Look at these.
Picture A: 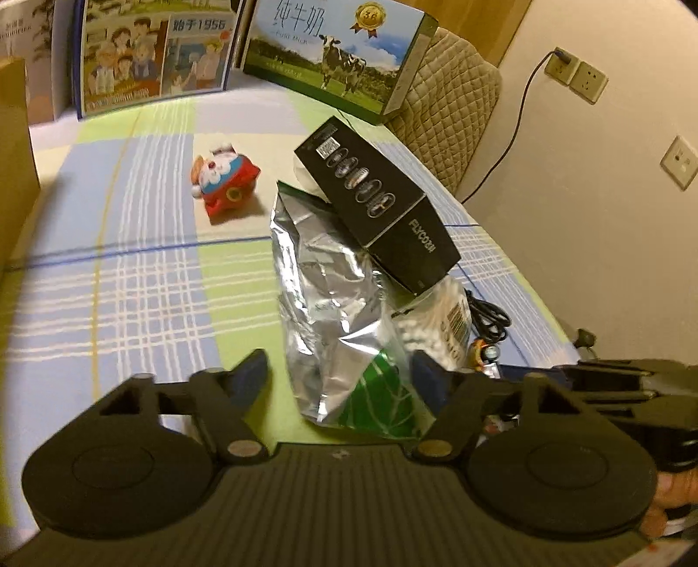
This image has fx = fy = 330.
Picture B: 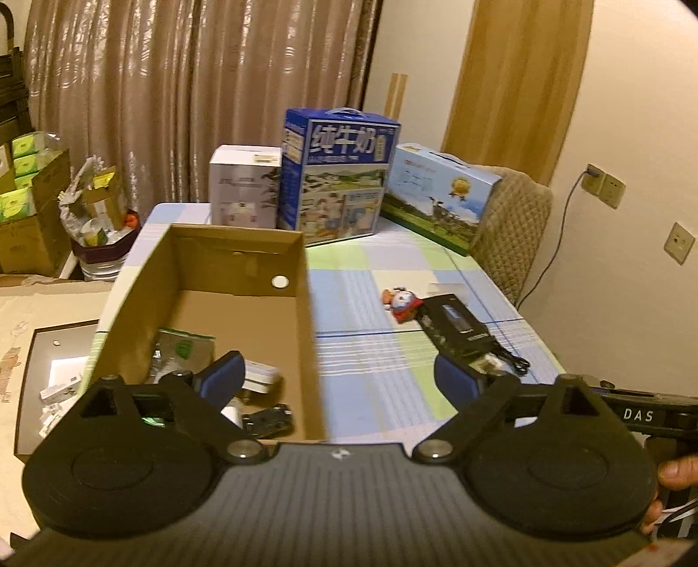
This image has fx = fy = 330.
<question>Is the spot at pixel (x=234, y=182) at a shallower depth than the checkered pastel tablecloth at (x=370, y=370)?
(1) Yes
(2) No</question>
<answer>2</answer>
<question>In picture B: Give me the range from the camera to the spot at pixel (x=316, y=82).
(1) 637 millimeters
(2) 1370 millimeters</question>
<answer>2</answer>
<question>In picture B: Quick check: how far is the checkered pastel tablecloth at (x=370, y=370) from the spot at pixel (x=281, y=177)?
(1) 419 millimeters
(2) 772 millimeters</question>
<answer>1</answer>
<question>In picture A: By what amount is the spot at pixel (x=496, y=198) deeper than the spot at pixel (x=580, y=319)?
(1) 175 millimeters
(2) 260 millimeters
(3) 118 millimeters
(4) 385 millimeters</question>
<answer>1</answer>
